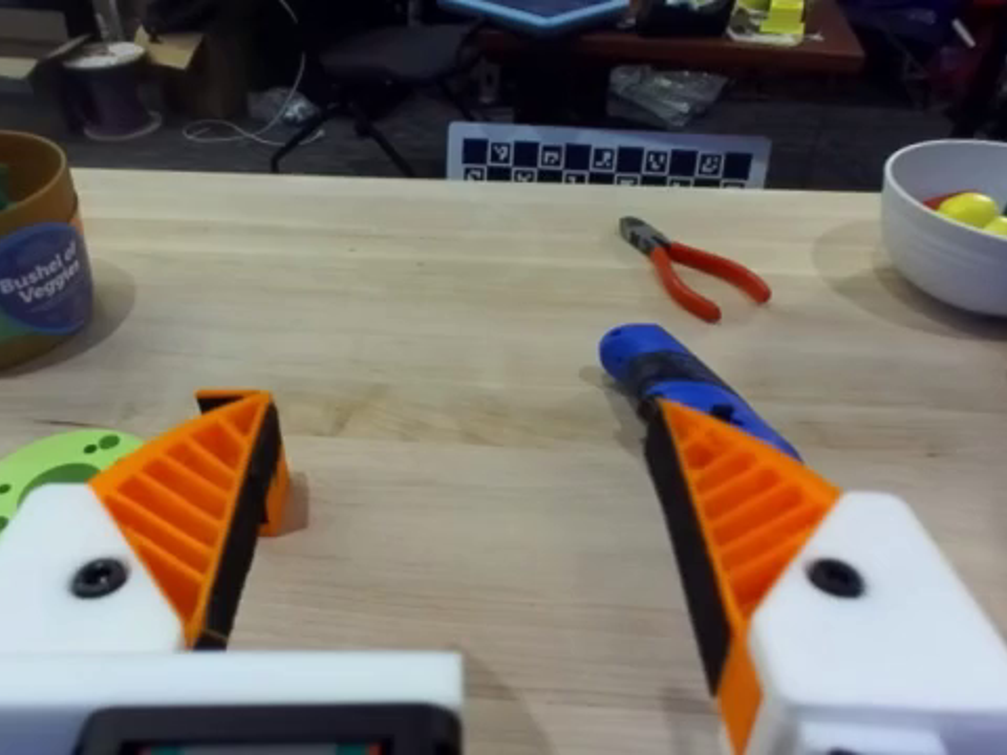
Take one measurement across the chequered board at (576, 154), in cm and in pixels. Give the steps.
Physical size ≈ 63.5 cm
Endpoints: (447, 150), (766, 162)
Size in pixels = √((766 - 447)² + (162 - 150)²) = 319 px
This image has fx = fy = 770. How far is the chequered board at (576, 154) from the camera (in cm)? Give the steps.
Distance from the camera = focal length · physical size / size in pixels = 770 · 63.5 / 319 = 153.3 cm
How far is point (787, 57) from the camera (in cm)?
127.3
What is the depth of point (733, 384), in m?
0.442
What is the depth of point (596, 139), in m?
1.548
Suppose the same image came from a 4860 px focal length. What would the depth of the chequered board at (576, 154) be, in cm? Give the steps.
Distance from the camera = focal length · physical size / size in pixels = 4860 · 63.5 / 319 = 967.4 cm
